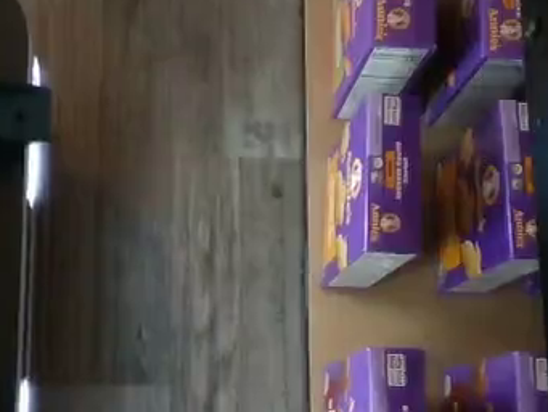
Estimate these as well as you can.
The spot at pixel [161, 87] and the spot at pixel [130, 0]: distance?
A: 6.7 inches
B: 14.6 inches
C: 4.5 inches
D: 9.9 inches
C
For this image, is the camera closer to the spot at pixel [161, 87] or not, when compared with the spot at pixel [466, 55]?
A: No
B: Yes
A
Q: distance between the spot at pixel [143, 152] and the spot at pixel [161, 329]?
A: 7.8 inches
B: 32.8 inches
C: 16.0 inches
A
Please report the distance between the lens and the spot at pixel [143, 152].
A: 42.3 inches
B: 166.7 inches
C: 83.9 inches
A
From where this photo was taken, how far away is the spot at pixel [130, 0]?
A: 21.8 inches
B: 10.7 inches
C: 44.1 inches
C
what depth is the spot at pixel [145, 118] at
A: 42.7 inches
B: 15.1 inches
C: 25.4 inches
A
